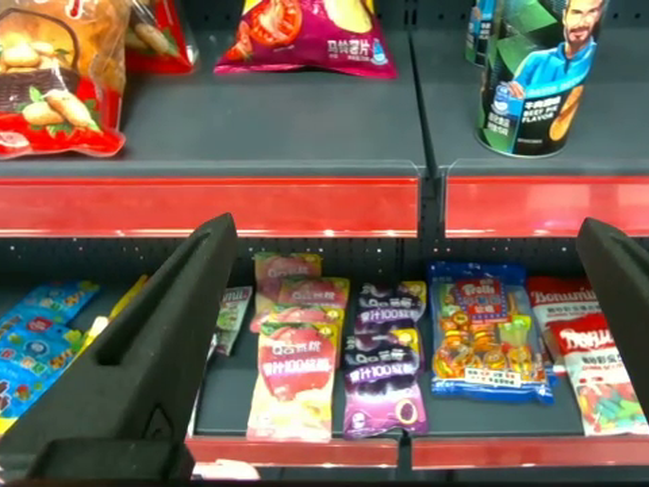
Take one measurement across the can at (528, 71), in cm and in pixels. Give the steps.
Actual size: about 6.1 cm
Endpoints: (486, 64), (583, 82)
Apparent size = sqrt((583 - 486)^2 + (82 - 64)^2) = 99 px
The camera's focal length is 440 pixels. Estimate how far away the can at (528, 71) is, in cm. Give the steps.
Distance = focal length * actual size / apparent size = 440 * 6.1 / 99 = 27.1 cm
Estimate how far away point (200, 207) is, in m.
0.30
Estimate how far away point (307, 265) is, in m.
0.74
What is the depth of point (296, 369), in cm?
60.9
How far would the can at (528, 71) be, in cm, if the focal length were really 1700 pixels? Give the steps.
Distance = focal length * actual size / apparent size = 1700 * 6.1 / 99 = 104.7 cm
